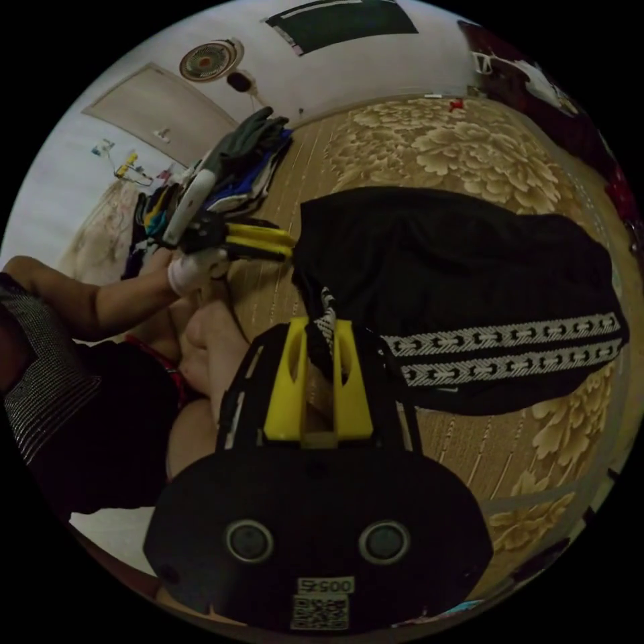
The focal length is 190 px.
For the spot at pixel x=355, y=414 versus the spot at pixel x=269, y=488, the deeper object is the spot at pixel x=355, y=414.
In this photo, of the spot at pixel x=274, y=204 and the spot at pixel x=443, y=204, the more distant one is the spot at pixel x=274, y=204.
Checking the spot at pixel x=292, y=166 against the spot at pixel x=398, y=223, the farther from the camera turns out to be the spot at pixel x=292, y=166.
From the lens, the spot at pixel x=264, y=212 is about 48.4 cm away.
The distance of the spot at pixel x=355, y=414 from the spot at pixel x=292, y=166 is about 70.1 cm.
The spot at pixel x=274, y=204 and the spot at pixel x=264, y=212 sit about 3.8 cm from each other.
